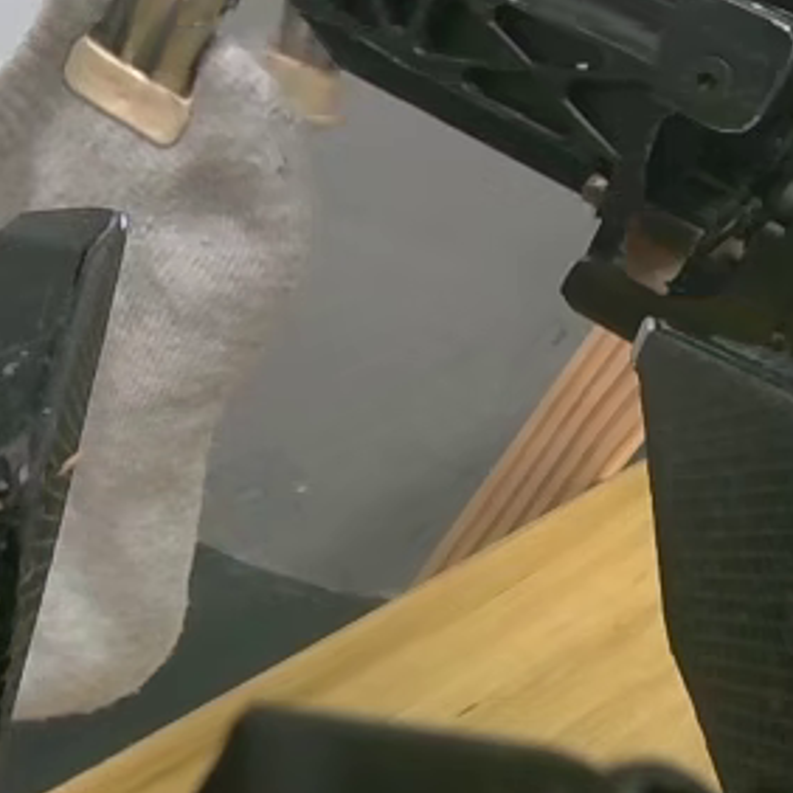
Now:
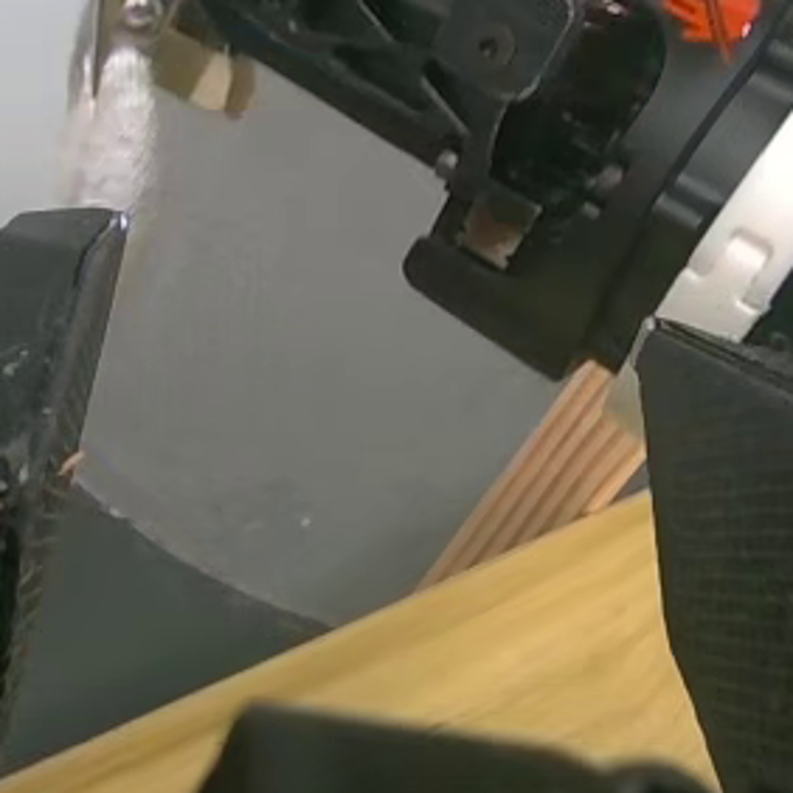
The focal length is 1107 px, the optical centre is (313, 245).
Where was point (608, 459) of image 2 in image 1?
[622, 424]
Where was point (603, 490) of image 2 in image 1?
[617, 456]
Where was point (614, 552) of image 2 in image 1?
[628, 521]
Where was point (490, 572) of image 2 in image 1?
[507, 546]
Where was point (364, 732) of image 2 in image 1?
on the gripper
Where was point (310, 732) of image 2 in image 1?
on the gripper
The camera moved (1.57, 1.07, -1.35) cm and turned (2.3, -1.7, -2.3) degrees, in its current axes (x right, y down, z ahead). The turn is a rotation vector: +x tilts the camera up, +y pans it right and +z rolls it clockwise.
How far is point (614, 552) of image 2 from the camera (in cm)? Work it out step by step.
In image 1: (628, 521)
Lens distortion: small
Corrected for the turn = (628, 521) rotated by (-2.3, 1.7, 2.3) degrees = (655, 585)
Parallax in x = 655 - 614 = 41 px
Pixels from centre = 655 - 313 = 342 px
Depth = (focal length × move right - pixels from centre × move ahead) / parallax = (1107 × 1.57 - 342 × (-1.35)) / 41 = (1737.99 - (-461.7)) / 41 = 2199.69 / 41 = 53.7 cm
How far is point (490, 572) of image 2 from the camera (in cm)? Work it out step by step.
In image 1: (507, 546)
Lens distortion: small
Corrected for the turn = (507, 546) rotated by (-2.3, 1.7, 2.3) degrees = (530, 604)
Parallax in x = 530 - 490 = 40 px
Pixels from centre = 530 - 313 = 217 px
Depth = (focal length × move right - pixels from centre × move ahead) / parallax = (1107 × 1.57 - 217 × (-1.35)) / 40 = (1737.99 - (-292.95)) / 40 = 2030.94 / 40 = 50.8 cm
